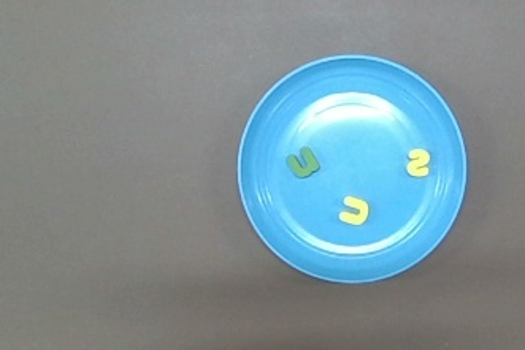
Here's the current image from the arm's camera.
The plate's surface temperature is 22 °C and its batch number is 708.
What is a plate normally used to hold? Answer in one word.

Food

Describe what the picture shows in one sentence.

A round blue plate sits on a plain grey-brown surface with one green and two yellow letter-shaped pieces on it.

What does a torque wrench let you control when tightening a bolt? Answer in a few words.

The amount of torque applied

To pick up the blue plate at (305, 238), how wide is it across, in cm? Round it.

roughly 20 cm

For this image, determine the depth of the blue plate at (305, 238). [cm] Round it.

roughly 55 cm

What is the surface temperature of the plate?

The plate's surface temperature is 22 °C.

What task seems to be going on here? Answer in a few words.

Sorting or picking up small letters

